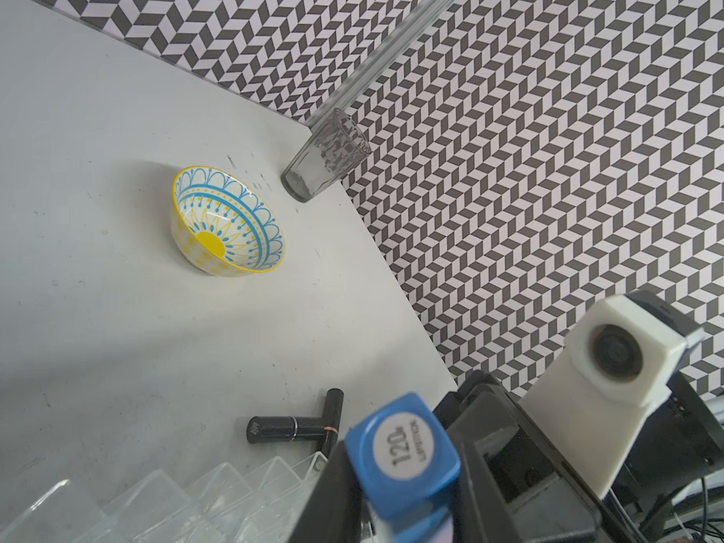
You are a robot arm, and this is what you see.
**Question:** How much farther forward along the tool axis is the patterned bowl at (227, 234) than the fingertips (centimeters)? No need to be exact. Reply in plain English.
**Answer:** Along the gripper's pointing direction, the patterned bowl at (227, 234) lies ahead of the fingertips by 30 cm.

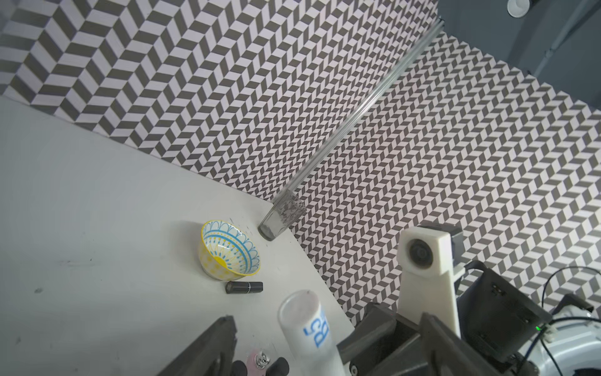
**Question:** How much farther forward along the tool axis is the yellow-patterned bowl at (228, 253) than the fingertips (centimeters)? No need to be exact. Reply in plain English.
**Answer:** Along the gripper's pointing direction, the yellow-patterned bowl at (228, 253) lies ahead of the fingertips by 27 cm.

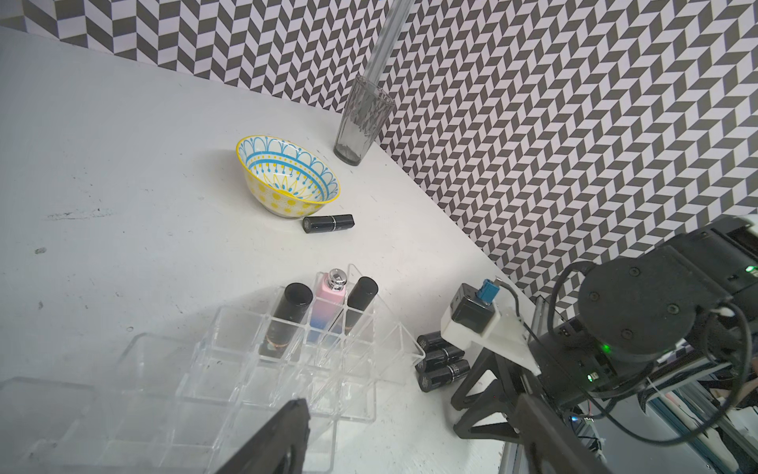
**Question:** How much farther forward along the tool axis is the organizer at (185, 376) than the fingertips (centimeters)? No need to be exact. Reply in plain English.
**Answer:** Along the gripper's pointing direction, the organizer at (185, 376) lies ahead of the fingertips by 7 cm.

